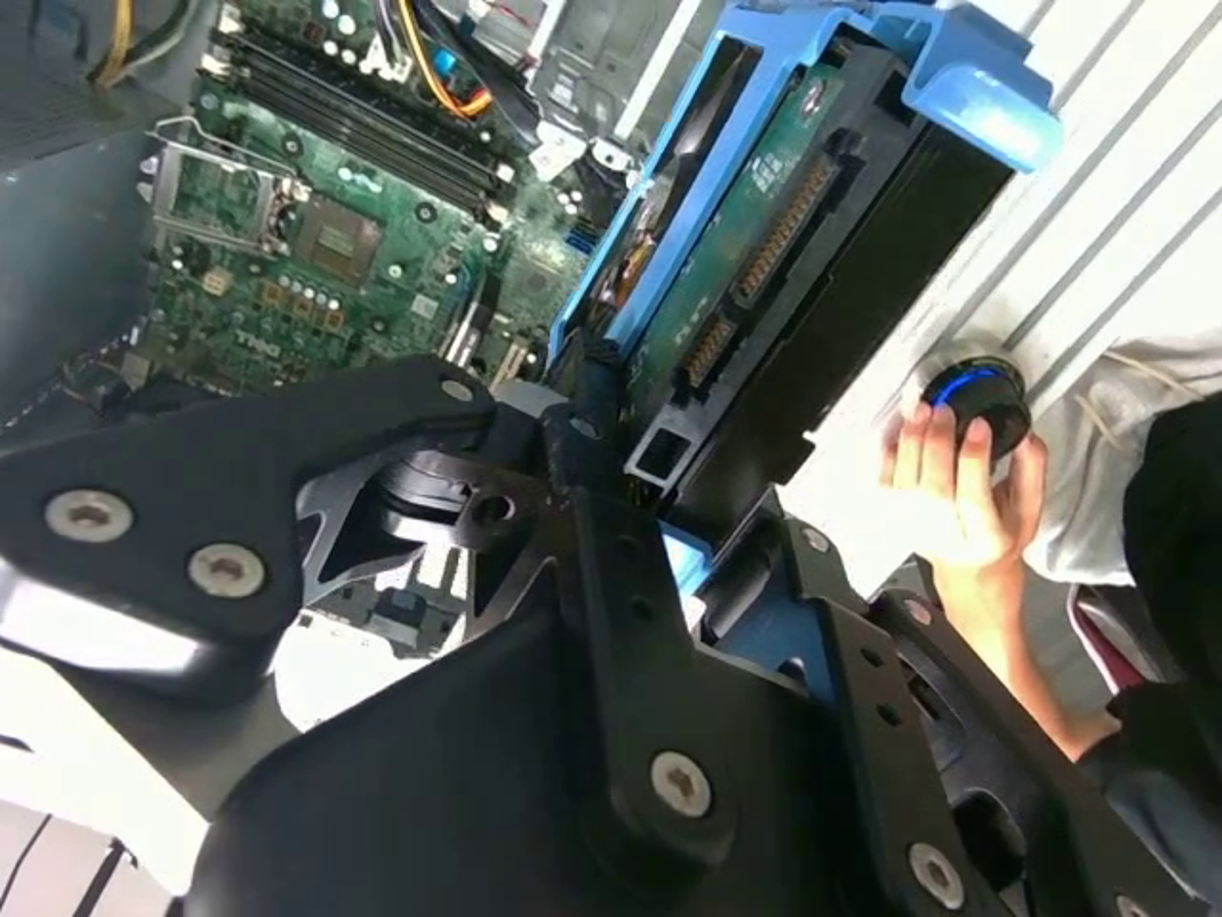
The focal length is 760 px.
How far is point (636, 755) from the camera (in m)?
0.064
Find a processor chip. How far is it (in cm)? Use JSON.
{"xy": [337, 239], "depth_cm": 42.0}
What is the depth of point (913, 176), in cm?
10.2
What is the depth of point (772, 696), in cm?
8.7
